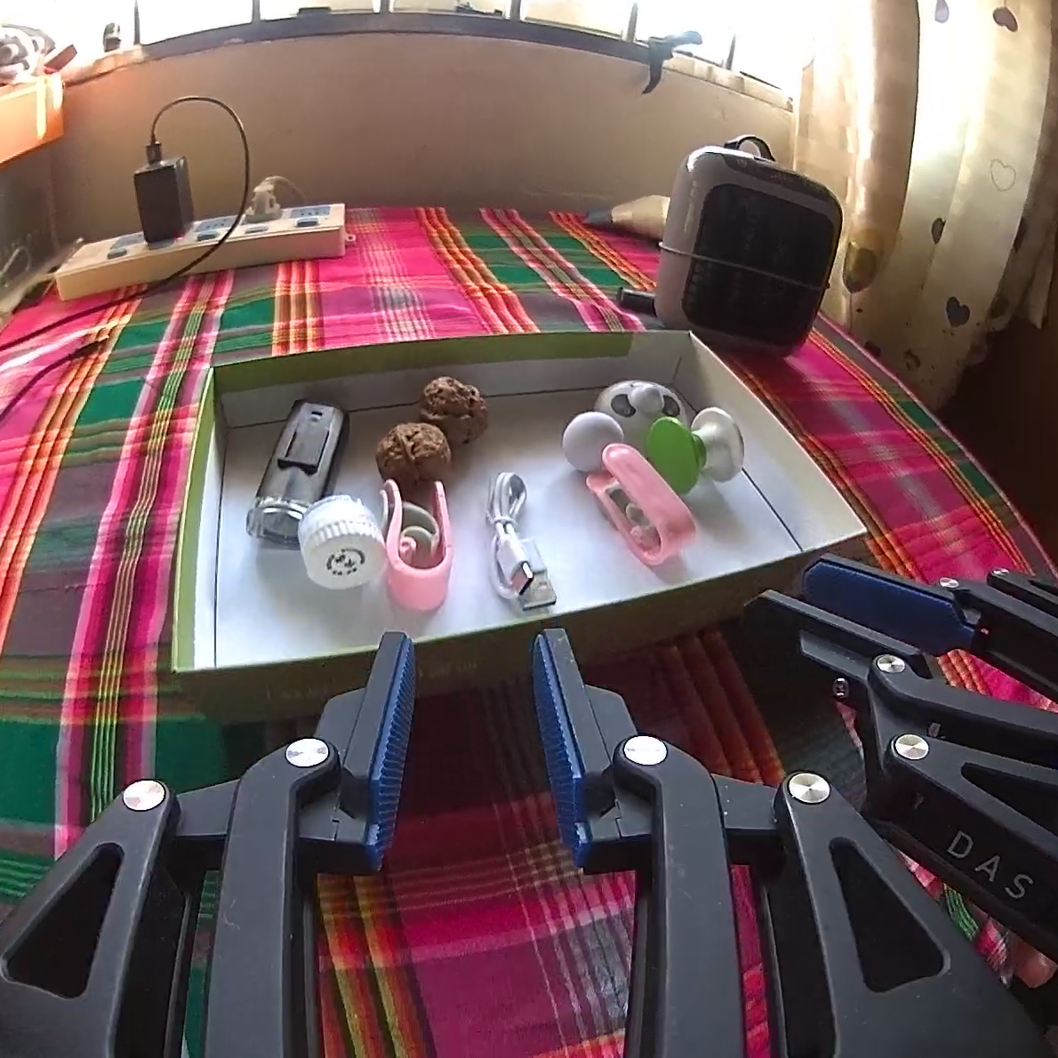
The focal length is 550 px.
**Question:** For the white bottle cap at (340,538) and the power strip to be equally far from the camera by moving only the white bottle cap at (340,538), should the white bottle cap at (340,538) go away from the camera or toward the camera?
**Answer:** away from the camera

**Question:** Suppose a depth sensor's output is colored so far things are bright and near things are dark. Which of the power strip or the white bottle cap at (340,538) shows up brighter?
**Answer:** the power strip

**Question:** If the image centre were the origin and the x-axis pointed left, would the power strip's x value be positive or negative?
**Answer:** positive

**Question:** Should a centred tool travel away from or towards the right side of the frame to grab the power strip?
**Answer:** away from

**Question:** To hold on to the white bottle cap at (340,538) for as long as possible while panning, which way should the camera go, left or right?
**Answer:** left

